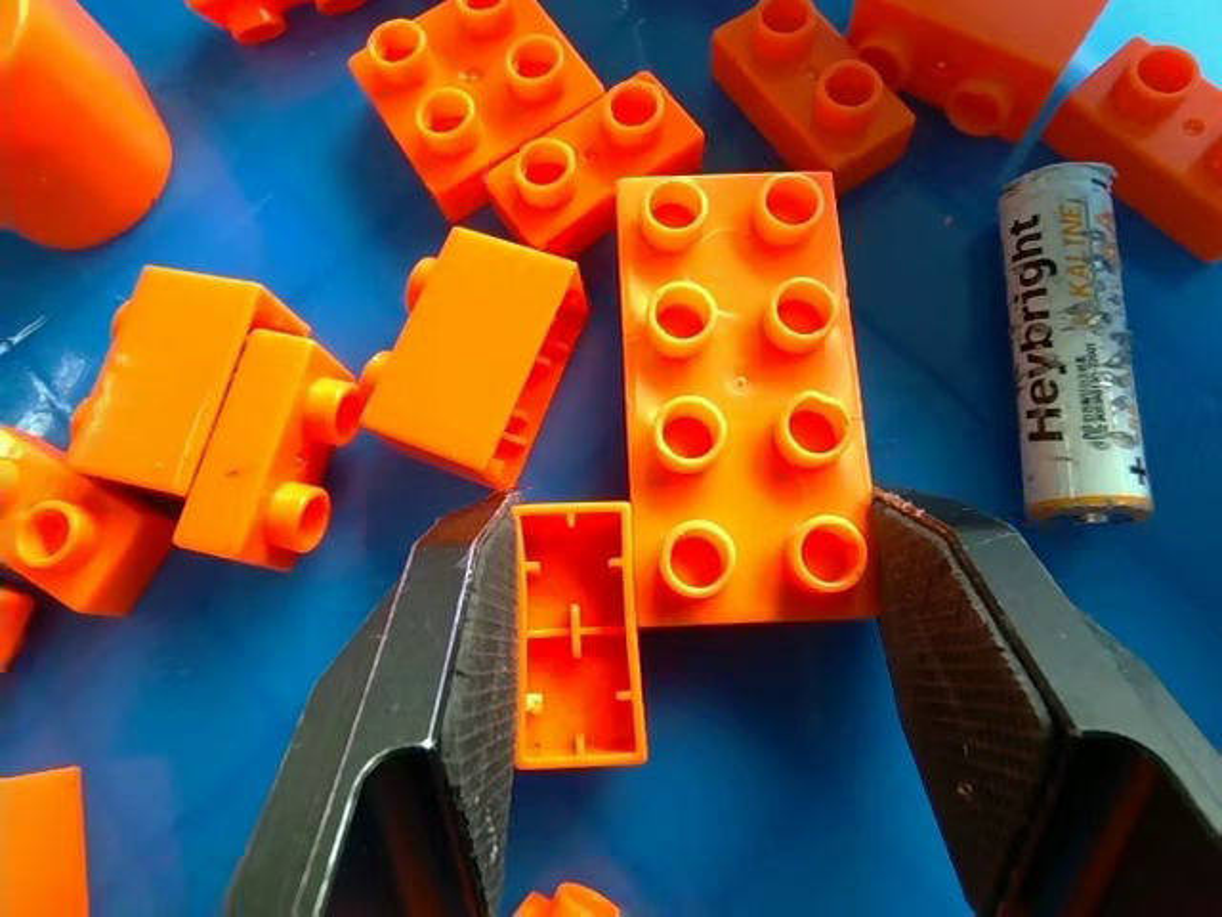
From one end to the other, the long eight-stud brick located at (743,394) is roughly 6 cm.
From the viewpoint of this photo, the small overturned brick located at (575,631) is 9 cm away.
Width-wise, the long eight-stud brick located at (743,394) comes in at 3 cm.
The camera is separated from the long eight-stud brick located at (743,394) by 10 cm.
